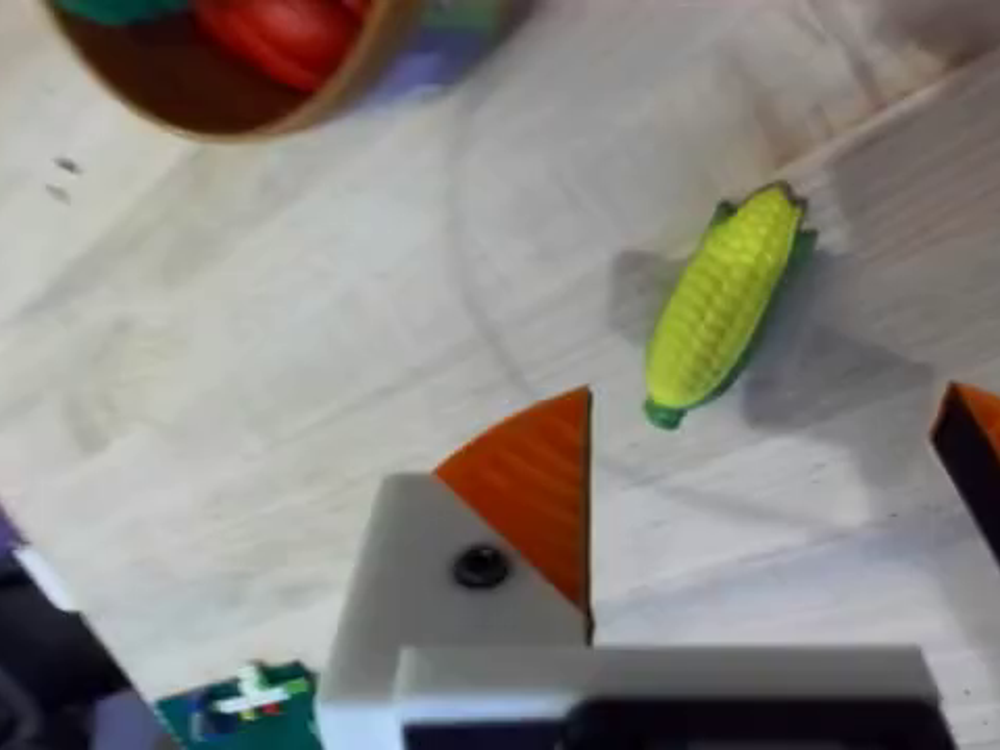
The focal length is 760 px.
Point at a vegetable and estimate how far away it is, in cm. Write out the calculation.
Location: (723, 303)
Edges: (652, 422), (789, 186)
Size in pixels = sqrt((789 - 652)**2 + (422 - 186)**2) = 273 px
Physical size ~ 9.5 cm
Depth = focal length * physical size / size in pixels = 760 * 9.5 / 273 = 26.4 cm
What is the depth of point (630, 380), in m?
0.308
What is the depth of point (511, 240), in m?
0.305
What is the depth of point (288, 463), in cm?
39.9
